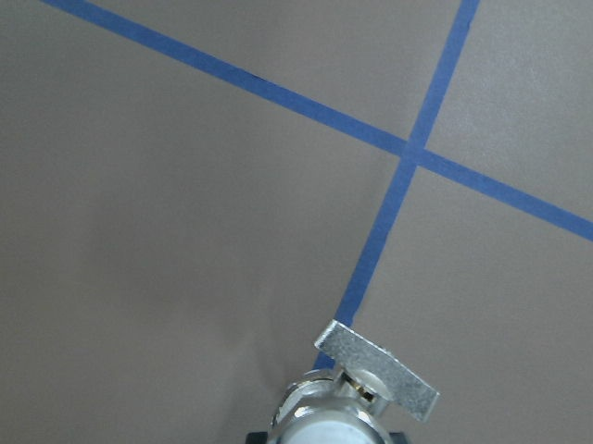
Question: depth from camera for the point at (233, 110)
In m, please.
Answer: The point at (233, 110) is at a depth of 0.232 m.

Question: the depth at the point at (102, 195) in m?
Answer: The camera's distance to the point at (102, 195) comes out to 0.224 m.

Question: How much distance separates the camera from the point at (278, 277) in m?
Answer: From where the picture was taken, the point at (278, 277) is about 0.224 m away.

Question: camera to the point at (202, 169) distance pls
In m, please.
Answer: The point at (202, 169) lies at roughly 0.228 m from the camera.

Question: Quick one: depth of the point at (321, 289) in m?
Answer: In camera coordinates, the point at (321, 289) has a depth of 0.225 m.

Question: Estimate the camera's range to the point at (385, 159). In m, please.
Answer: As far as I can tell, the point at (385, 159) is 0.234 m from the camera.

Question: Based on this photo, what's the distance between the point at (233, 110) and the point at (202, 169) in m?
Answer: The actual distance between the point at (233, 110) and the point at (202, 169) is close to 0.036 m.

